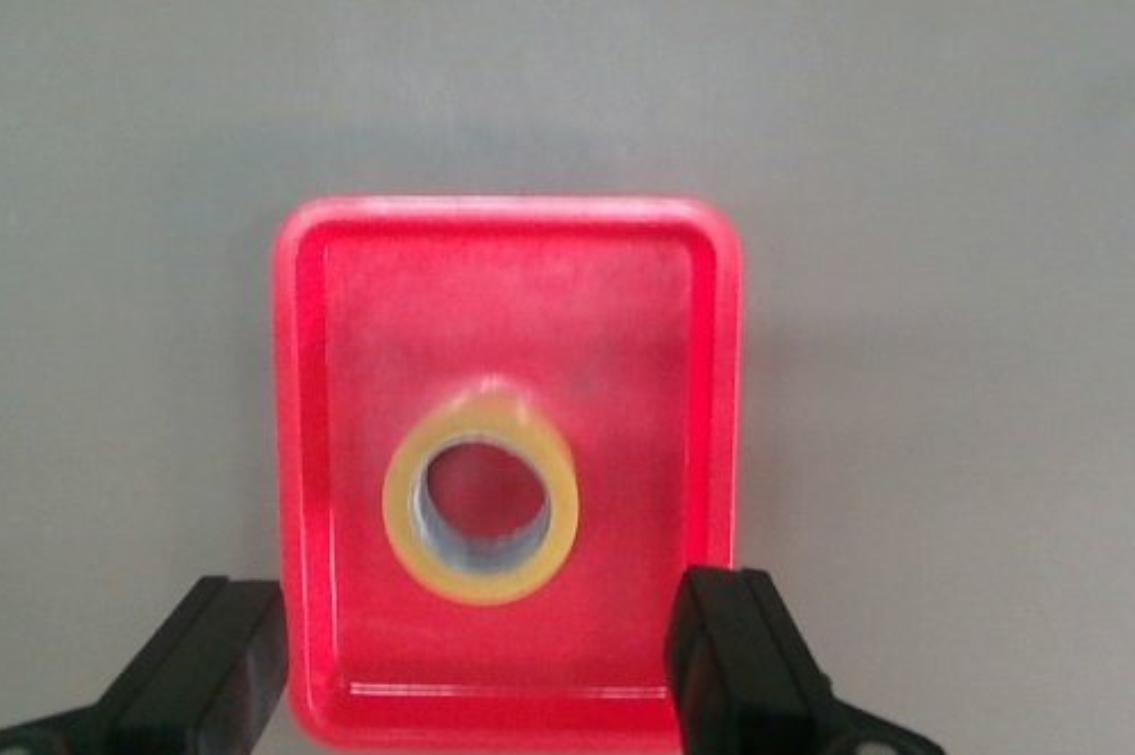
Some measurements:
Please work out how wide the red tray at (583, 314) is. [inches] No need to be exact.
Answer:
10 inches.
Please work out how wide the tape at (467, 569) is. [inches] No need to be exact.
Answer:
4 inches.
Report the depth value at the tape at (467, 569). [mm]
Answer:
505 millimeters.
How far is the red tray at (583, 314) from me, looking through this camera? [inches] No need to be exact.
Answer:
21 inches.
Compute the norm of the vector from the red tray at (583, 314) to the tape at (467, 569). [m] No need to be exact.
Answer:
0.16 meters.
